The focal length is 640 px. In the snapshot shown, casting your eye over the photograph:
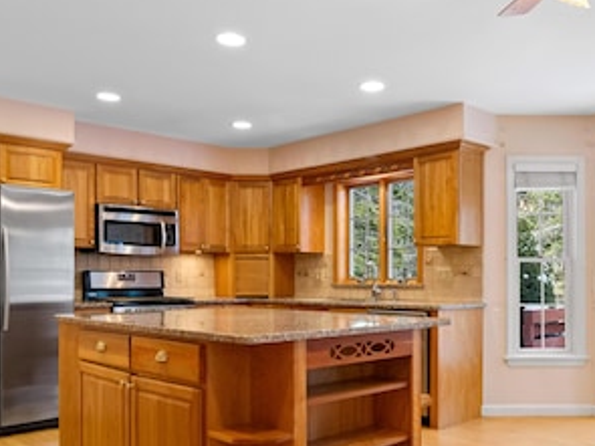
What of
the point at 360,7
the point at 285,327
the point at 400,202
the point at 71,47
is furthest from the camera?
the point at 400,202

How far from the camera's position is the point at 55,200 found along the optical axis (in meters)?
5.13

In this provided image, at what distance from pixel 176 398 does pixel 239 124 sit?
3.51 m

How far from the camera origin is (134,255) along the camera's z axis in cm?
622

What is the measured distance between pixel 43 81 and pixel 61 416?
2337 millimetres

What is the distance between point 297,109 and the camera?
5.36m

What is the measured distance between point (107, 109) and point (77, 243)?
1.18m

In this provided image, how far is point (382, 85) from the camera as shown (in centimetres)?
467

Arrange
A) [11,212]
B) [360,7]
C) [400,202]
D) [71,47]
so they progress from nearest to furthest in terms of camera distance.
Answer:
[360,7]
[71,47]
[11,212]
[400,202]

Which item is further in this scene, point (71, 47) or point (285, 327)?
point (71, 47)

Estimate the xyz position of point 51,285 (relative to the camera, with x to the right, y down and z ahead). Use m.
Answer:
(-1.84, 0.49, 5.05)

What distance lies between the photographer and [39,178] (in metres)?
5.35

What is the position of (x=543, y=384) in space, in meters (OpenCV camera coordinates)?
(2.04, 1.33, 5.01)

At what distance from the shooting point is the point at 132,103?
5.32 m

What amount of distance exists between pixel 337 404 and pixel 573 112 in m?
3.44

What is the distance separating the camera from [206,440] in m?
2.58

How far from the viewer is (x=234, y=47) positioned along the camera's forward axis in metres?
4.04

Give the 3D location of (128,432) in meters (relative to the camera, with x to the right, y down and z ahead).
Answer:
(-0.80, 1.01, 3.07)

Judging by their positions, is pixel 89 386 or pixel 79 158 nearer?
pixel 89 386

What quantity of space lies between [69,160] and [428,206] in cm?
312

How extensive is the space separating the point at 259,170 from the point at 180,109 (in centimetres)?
155

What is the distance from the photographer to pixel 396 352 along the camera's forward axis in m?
2.99
